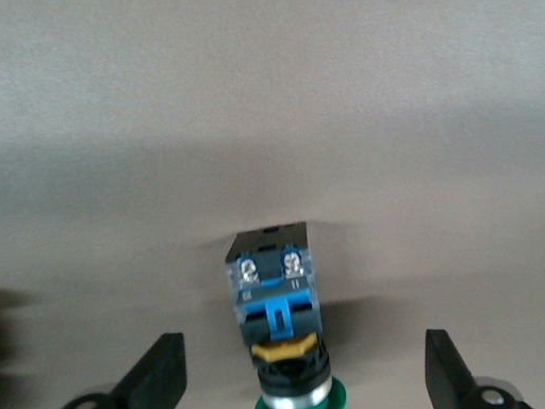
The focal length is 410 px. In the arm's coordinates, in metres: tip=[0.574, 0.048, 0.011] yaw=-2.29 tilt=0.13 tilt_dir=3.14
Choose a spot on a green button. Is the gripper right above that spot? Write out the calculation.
Green button: at (284, 333)
Going straight down, the gripper lands at: (307, 340)
Gap right in the picture ≈ -0.008 m
Gap up in the picture ≈ 0.009 m
Picture right, in the arm's axes = (cos(yaw), sin(yaw)) = (cos(-2.29), sin(-2.29)) = (-0.659, -0.752)
Picture up, in the arm's axes = (-sin(yaw), cos(yaw)) = (0.752, -0.659)
Move = gap right × picture right + gap up × picture up = -0.008 × (-0.659, -0.752) + 0.009 × (0.752, -0.659) = (0.012, 0.000) m
New position = tip + move = (0.574, 0.048) + (0.012, 0.000) = (0.586, 0.048) m
Length of the move = √(0.012² + 0.000²) = 0.012 m
Lined up (within 0.02 m)? 0.012 < 0.02, so yes
